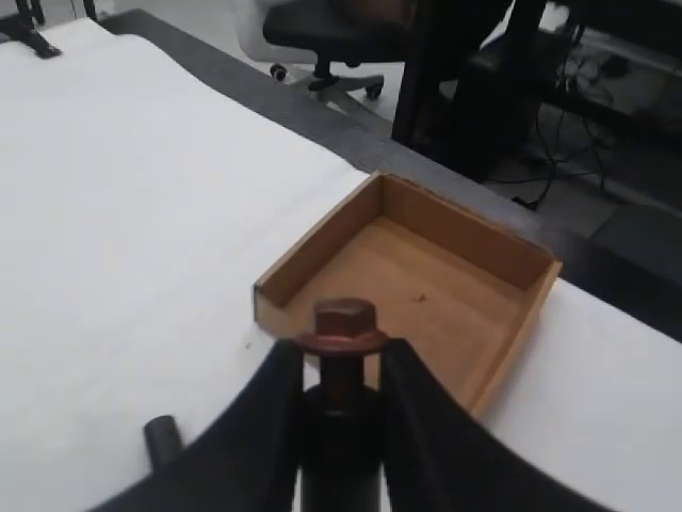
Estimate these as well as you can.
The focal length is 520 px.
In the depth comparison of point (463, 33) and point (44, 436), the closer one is point (44, 436).
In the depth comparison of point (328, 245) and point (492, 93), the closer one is point (328, 245).
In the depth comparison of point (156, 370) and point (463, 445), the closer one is point (463, 445).
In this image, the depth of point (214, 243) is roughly 0.404 metres.
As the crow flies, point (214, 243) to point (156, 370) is 0.111 metres.
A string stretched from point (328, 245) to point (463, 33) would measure 1.198 metres.
